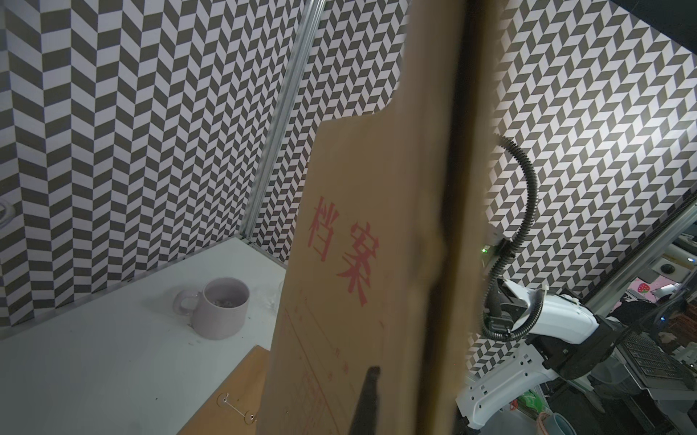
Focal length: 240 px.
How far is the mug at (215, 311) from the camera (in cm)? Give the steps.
True size ≈ 11.4 cm
Endpoints: (205, 285), (225, 337)
Size in pixels = sqrt((225 - 205)^2 + (337 - 285)^2) = 56 px
Distance from the camera = focal length * true size / size in pixels = 240 * 11.4 / 56 = 48.9 cm
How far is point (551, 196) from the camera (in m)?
0.630
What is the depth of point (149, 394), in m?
0.408
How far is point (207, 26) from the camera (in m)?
0.427
